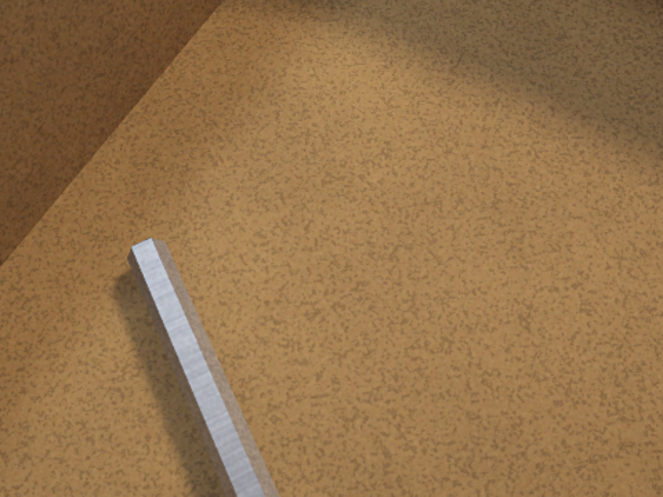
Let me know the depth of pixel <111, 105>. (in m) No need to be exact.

Close to 0.14 m.

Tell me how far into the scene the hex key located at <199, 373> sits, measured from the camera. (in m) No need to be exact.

Around 0.12 m.

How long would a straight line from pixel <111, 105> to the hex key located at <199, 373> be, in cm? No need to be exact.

About 6 cm apart.

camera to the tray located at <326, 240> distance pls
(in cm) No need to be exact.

Maybe 14 cm.

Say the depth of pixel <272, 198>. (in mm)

139 mm, roughly.

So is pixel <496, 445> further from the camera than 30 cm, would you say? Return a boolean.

False

